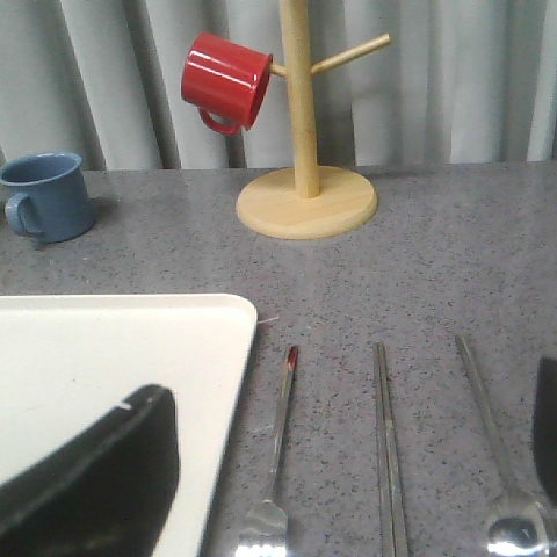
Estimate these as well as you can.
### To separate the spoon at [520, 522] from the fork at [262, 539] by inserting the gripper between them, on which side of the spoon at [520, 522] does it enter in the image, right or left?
Left

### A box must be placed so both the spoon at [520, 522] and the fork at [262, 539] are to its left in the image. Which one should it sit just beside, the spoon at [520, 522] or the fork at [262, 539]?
The spoon

